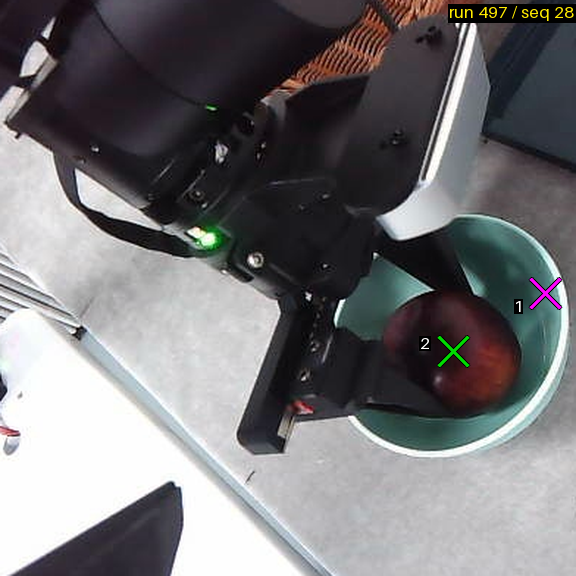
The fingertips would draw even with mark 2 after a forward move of 17.0cm.
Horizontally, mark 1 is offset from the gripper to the right.
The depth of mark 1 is 30.4cm.
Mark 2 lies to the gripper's right.
